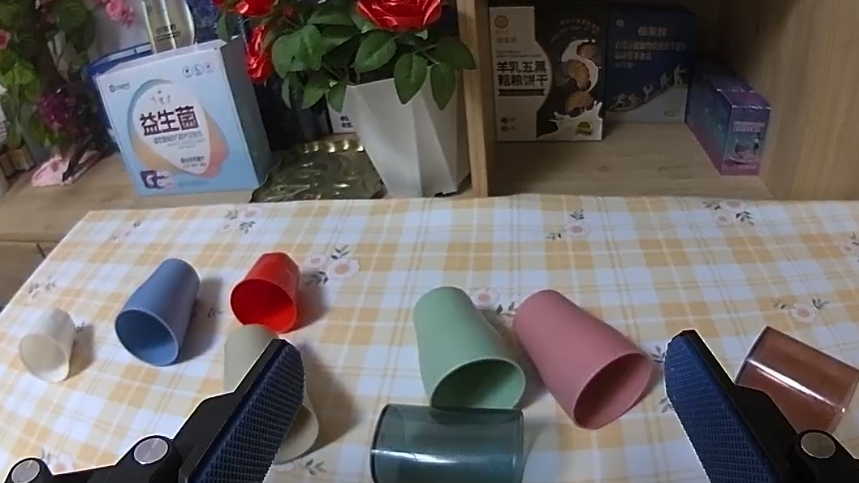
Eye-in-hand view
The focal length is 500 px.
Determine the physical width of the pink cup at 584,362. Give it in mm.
About 61 mm.
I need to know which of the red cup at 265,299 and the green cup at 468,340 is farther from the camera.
The red cup.
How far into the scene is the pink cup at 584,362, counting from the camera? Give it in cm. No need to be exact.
About 32 cm.
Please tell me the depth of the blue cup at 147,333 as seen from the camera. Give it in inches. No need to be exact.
About 17 in.
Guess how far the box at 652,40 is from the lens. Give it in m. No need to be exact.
About 0.75 m.
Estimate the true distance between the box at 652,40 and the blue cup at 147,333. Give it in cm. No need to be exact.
About 81 cm.
